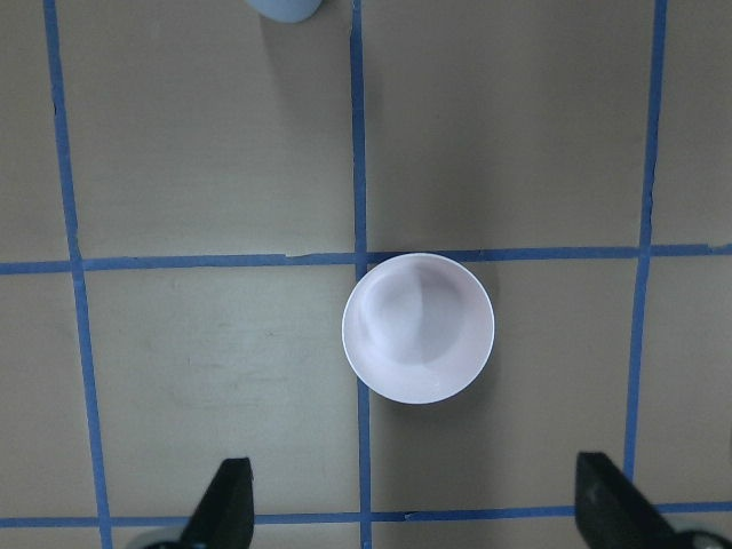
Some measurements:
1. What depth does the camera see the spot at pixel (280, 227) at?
approx. 445 millimetres
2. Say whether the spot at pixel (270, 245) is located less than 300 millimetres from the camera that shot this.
no
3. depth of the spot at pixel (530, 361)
approx. 467 millimetres
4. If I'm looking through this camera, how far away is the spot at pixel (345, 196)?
approx. 441 millimetres
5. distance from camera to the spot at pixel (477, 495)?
approx. 488 millimetres
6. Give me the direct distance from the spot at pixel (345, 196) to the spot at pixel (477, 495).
approx. 298 millimetres
